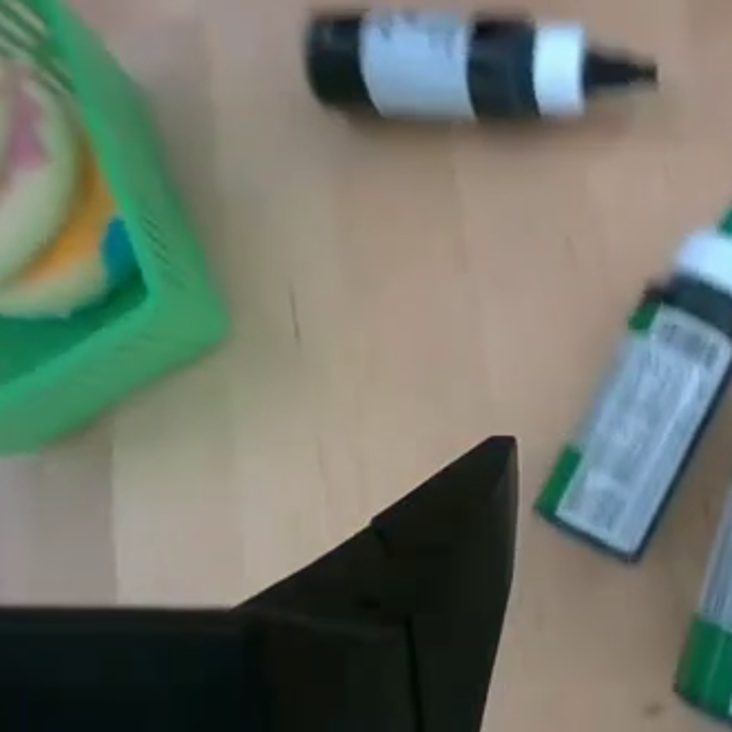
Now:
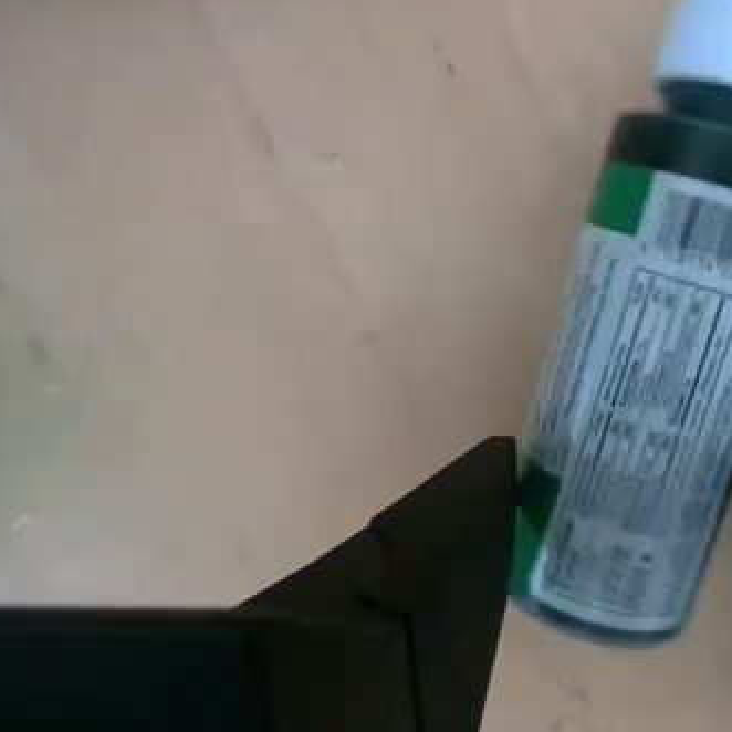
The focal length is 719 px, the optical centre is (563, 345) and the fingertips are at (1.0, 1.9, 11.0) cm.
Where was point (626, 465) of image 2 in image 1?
[620, 443]
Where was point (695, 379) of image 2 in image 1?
[663, 407]
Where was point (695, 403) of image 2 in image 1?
[662, 419]
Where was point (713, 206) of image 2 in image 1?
[686, 328]
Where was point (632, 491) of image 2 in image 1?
[620, 457]
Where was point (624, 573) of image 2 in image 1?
[609, 506]
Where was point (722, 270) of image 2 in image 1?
[684, 358]
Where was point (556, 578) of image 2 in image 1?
[572, 505]
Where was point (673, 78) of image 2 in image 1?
[677, 268]
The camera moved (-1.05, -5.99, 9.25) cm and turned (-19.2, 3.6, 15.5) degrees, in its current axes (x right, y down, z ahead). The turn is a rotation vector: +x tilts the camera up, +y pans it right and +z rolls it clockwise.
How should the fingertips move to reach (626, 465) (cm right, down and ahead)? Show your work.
Same point in image 1: (620, 443)
Lens distortion: small
Corrected for the turn = (620, 443) rotated by (19.2, -3.6, -15.5) degrees = (567, 189)
Shift in y = 189 - 465 = -276 px
Pixels from centre = 189 - 345 = -156 px
Depth = (focal length * move down - pixels from centre * move ahead) / shift = (719 * (-5.99) - (-156) * 9.25) / (-276) = (-4306.81 - (-1443)) / (-276) = -2863.81 / (-276) = 10.4 cm
Right of the camera = (x - centre x) * depth / focal length = (626 - 563) * 10.4 / 719 = 0.9 cm
Down from the camera = (y - centre y) * depth / focal length = (465 - 345) * 10.4 / 719 = 1.7 cm
From the fingertips = (right, down, depth) - fingertips = (0.9, 1.7, 10.4) - (1.0, 1.9, 11.0) = (-0.1, -0.2, -0.6) cm
Would closing now pinch that exact spot? yes
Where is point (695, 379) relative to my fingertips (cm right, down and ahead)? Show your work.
Same point in image 1: (663, 407)
Lens distortion: small
Corrected for the turn = (663, 407) rotated by (19.2, -3.6, -15.5) degrees = (600, 141)
Shift in y = 141 - 379 = -238 px
Pixels from centre = 141 - 345 = -204 px
Depth = (focal length * move down - pixels from centre * move ahead) / shift = (719 * (-5.99) - (-204) * 9.25) / (-238) = (-4306.81 - (-1887)) / (-238) = -2419.81 / (-238) = 10.2 cm
Right of the camera = (x - centre x) * depth / focal length = (695 - 563) * 10.2 / 719 = 1.9 cm
Down from the camera = (y - centre y) * depth / focal length = (379 - 345) * 10.2 / 719 = 0.5 cm
From the fingertips = (right, down, depth) - fingertips = (1.9, 0.5, 10.2) - (1.0, 1.9, 11.0) = (0.9, -1.4, -0.8) cm
Would closing now pinch that exact spot? maybe
